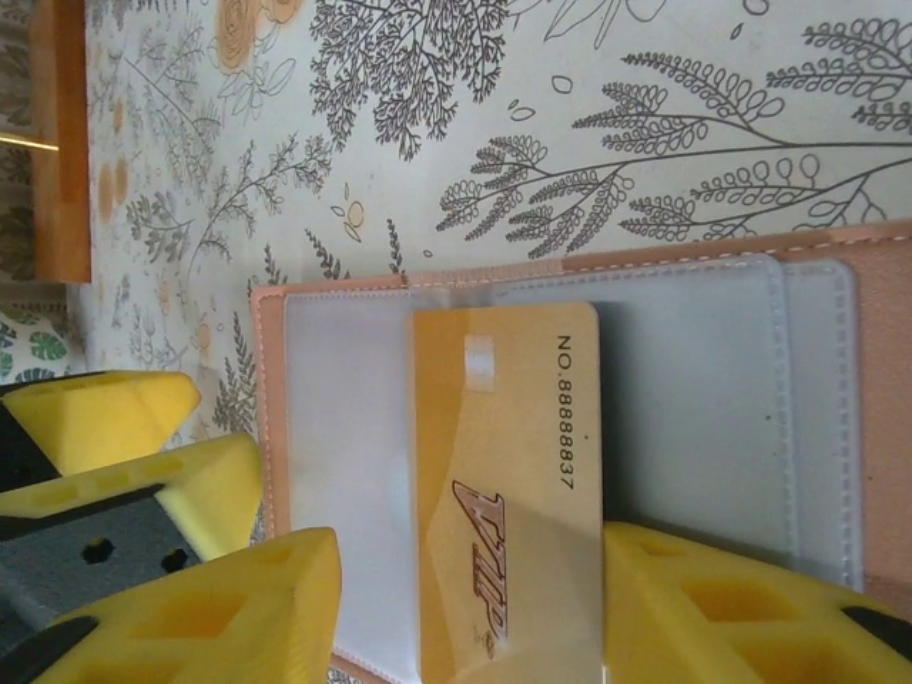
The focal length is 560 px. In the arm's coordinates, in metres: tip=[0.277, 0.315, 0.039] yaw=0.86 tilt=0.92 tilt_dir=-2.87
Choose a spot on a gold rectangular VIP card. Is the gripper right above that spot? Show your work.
Gold rectangular VIP card: at (508, 416)
Going straight down, the gripper lands at: (505, 540)
Gap right in the picture ≈ 0.002 m
Gap up in the picture ≈ 0.023 m
Picture right, in the arm's axes = (cos(yaw), sin(yaw)) = (cos(0.86), sin(0.86)) = (0.652, 0.758)
Picture up, in the arm's axes = (-sin(yaw), cos(yaw)) = (-0.758, 0.652)
Move = gap right × picture right + gap up × picture up = 0.002 × (0.652, 0.758) + 0.023 × (-0.758, 0.652) = (-0.016, 0.017) m
New position = tip + move = (0.277, 0.315) + (-0.016, 0.017) = (0.261, 0.332) m
Distance to move = √((-0.016)² + 0.017²) = 0.023 m
Lined up (within 0.02 m)? 0.023 ≥ 0.02, so no
